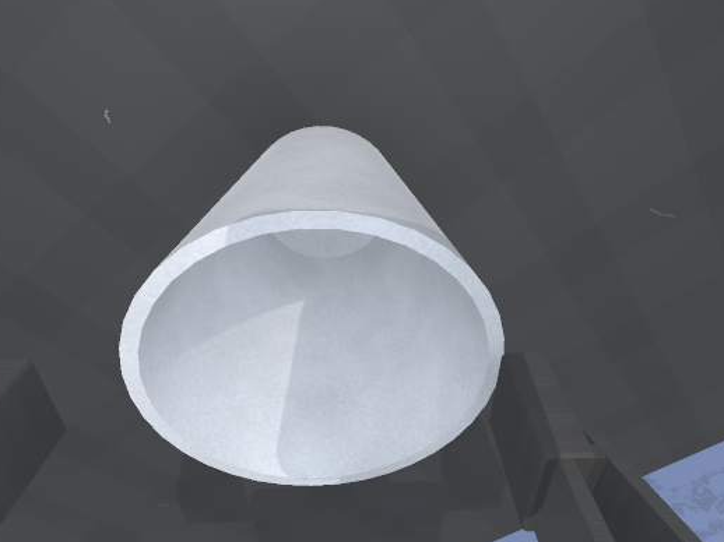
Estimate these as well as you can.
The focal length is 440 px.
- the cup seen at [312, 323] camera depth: 0.139 meters
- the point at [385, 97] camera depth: 0.138 meters
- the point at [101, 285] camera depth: 0.169 meters
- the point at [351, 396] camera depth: 0.119 meters
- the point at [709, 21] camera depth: 0.131 meters
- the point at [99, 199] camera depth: 0.151 meters
